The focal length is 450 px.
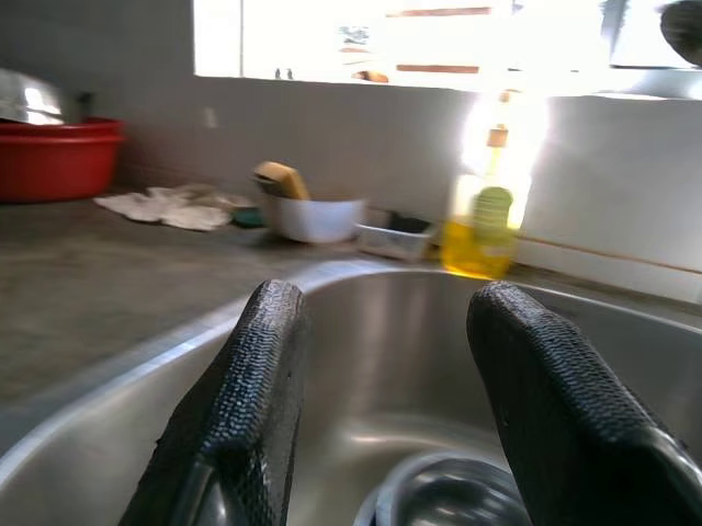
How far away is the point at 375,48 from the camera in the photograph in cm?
85.4

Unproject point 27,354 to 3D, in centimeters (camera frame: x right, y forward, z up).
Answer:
(-19.3, 26.7, -5.8)

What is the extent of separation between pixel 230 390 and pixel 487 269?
17.23 inches

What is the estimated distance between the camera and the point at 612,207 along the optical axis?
45.2 cm

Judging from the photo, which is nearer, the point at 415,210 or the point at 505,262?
the point at 505,262

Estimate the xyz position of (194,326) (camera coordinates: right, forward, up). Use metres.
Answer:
(-0.111, 0.316, -0.049)

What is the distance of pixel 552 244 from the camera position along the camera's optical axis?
489mm

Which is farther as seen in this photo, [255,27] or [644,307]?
[255,27]

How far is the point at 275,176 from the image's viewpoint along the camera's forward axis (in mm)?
499

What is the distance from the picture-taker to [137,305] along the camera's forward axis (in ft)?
1.13

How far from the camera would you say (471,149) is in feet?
1.53

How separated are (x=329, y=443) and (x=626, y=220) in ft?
1.22

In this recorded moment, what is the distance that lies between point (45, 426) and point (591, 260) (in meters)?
0.48

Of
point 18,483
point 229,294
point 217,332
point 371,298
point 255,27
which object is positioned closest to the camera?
point 18,483

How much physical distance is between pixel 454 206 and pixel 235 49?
53.4 centimetres

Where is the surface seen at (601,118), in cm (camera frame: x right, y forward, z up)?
(24.9, 44.1, 13.8)

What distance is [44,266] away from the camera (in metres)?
0.41

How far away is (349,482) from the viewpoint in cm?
42.4

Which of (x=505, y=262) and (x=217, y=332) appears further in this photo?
(x=505, y=262)

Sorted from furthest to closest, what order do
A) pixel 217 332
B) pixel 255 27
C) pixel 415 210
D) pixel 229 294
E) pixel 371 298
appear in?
pixel 255 27
pixel 415 210
pixel 371 298
pixel 229 294
pixel 217 332

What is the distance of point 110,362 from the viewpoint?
264 millimetres

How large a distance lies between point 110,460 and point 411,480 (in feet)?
0.67

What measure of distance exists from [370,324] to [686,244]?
315 mm
